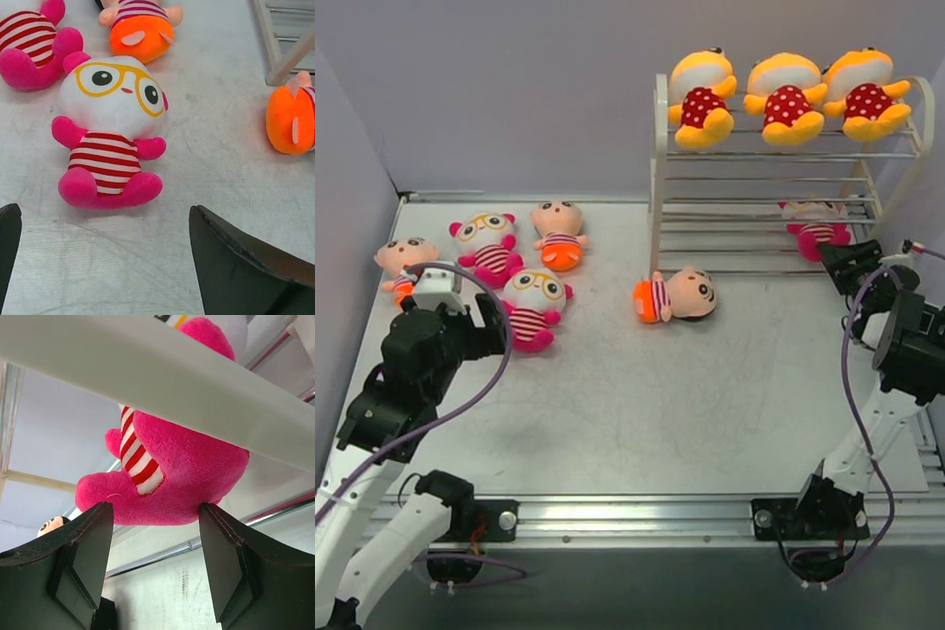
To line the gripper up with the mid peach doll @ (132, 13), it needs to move 19 mm to the right.
